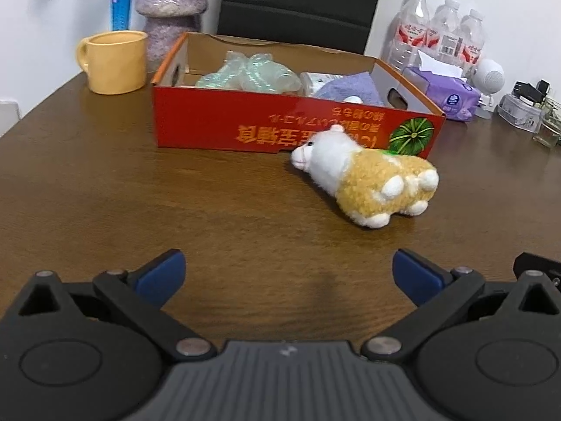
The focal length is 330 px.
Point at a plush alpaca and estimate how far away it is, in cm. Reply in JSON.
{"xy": [371, 184], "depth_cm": 25.5}
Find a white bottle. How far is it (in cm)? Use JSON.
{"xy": [410, 36], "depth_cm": 57.6}
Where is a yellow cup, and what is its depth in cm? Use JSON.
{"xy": [112, 60], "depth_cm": 38.8}
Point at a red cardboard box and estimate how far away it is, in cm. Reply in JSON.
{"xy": [192, 117], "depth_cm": 31.4}
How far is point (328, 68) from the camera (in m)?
0.54
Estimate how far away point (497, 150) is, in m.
0.51
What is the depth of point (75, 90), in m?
0.42
